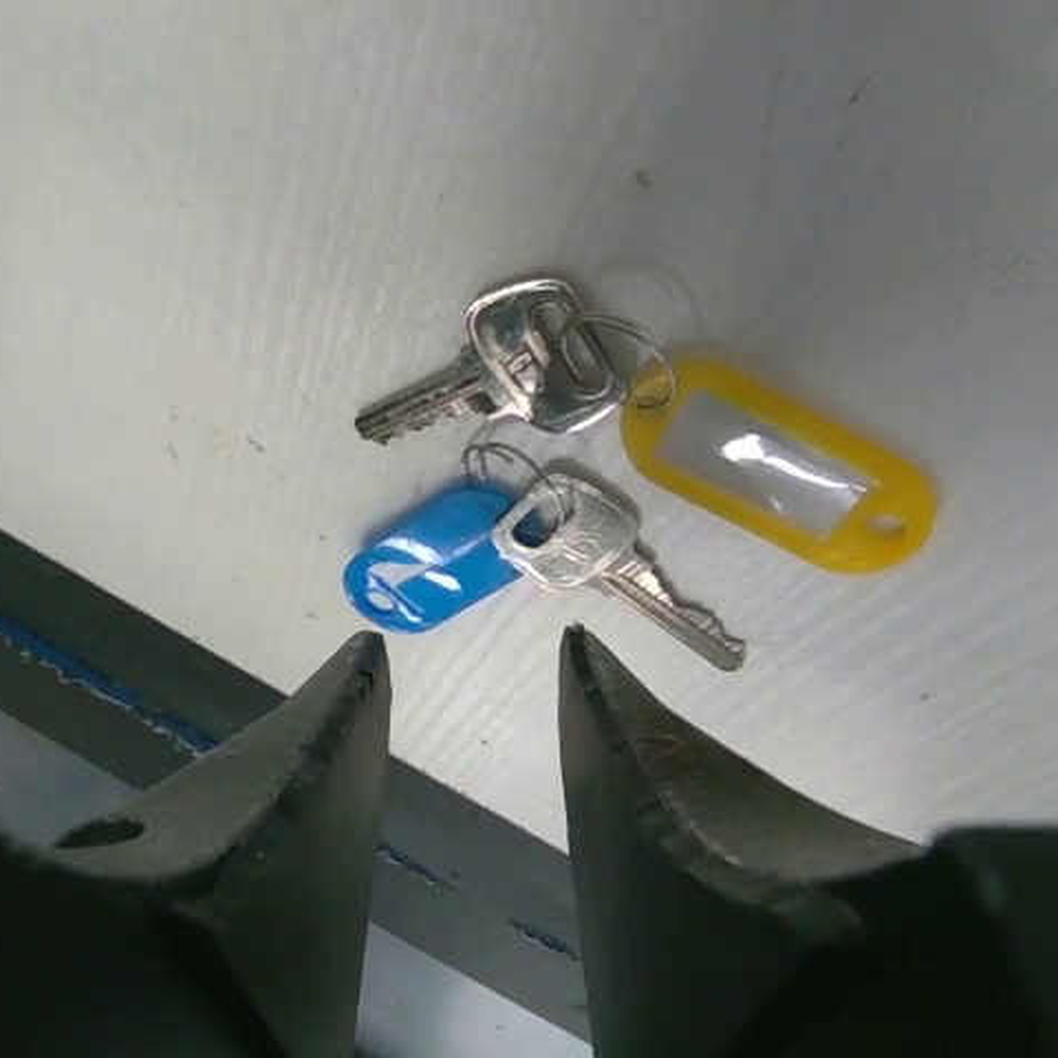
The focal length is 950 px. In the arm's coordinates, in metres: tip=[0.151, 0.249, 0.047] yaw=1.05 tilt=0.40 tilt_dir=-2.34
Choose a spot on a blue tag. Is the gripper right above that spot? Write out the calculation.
Blue tag: at (422, 574)
Going straight down, the gripper lands at: (520, 524)
Error right in the image: about -0.019 m
Error up in the image: about -0.018 m
Image right, in the arm's axes = (cos(yaw), sin(yaw)) = (cos(1.05), sin(1.05)) = (0.498, 0.867)
Image up, in the arm's axes = (-sin(yaw), cos(yaw)) = (-0.867, 0.498)
Move = error right * image right + error up * image up = -0.019 * (0.498, 0.867) + (-0.018) * (-0.867, 0.498) = (0.006, -0.025) m
Target = tip + move = (0.151, 0.249) + (0.006, -0.025) = (0.157, 0.224) m
Length of the move = sqrt(0.006^2 + (-0.025)^2) = 0.026 m
Lined up (within 0.02 m)? 0.026 >= 0.02, so no
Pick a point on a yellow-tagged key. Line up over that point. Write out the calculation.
Yellow-tagged key: at (741, 450)
Going straight down, the gripper lands at: (520, 524)
Error right in the image: about 0.033 m
Error up in the image: about 0.027 m
Image right, in the arm's axes = (cos(yaw), sin(yaw)) = (cos(1.05), sin(1.05)) = (0.498, 0.867)
Image up, in the arm's axes = (-sin(yaw), cos(yaw)) = (-0.867, 0.498)
Move = error right * image right + error up * image up = 0.033 * (0.498, 0.867) + 0.027 * (-0.867, 0.498) = (-0.007, 0.042) m
Target = tip + move = (0.151, 0.249) + (-0.007, 0.042) = (0.144, 0.291) m
Length of the move = sqrt((-0.007)^2 + 0.042^2) = 0.043 m
Lined up before the move (within 0.02 m)? 0.043 >= 0.02, so no
